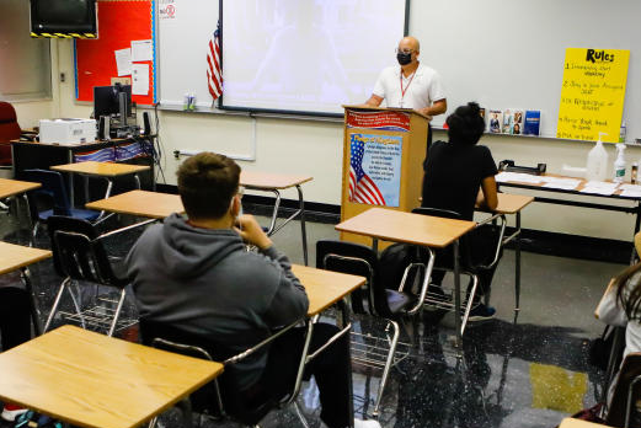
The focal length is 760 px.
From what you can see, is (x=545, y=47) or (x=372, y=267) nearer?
(x=372, y=267)

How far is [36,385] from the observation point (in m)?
1.96

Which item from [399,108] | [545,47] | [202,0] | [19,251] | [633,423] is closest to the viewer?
[633,423]

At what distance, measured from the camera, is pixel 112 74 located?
8.40 m

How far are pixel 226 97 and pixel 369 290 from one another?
4744 mm

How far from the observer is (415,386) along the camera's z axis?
12.0 feet

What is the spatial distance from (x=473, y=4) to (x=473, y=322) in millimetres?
3130

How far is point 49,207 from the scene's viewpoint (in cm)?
550

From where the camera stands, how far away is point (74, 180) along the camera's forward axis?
6788 mm

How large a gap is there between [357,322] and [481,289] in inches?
36.5

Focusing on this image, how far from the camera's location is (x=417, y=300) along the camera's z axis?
370cm

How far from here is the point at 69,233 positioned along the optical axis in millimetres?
3741

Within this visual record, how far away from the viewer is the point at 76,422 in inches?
69.9

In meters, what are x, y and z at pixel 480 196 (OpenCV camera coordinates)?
(1.00, -0.11, 4.80)

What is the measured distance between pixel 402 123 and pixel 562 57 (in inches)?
68.4

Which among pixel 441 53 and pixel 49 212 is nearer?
pixel 49 212

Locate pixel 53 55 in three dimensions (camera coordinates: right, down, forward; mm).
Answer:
(-3093, -1823, 8766)

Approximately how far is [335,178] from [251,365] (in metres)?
5.12

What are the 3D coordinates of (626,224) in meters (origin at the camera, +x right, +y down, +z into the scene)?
(2.53, 0.09, 6.35)

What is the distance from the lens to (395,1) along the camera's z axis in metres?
6.79

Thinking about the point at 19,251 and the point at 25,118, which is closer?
the point at 19,251

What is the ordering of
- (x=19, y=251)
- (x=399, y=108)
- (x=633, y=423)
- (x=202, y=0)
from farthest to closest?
(x=202, y=0), (x=399, y=108), (x=19, y=251), (x=633, y=423)

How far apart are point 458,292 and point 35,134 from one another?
4885mm
